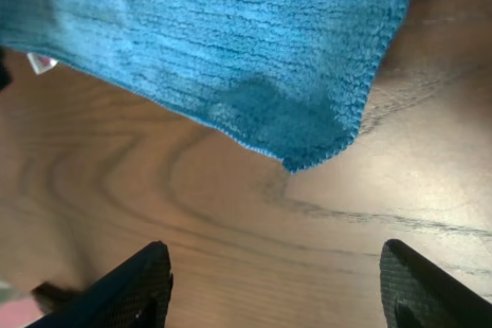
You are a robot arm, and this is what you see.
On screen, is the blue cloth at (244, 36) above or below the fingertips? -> In the picture, the blue cloth at (244, 36) is above the fingertips.
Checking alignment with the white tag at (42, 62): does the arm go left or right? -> I'm going with left.
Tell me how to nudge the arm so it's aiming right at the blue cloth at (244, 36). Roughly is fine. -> It needs 0in to the left and 2in up.
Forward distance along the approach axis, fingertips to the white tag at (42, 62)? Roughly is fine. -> Around 8in to go.
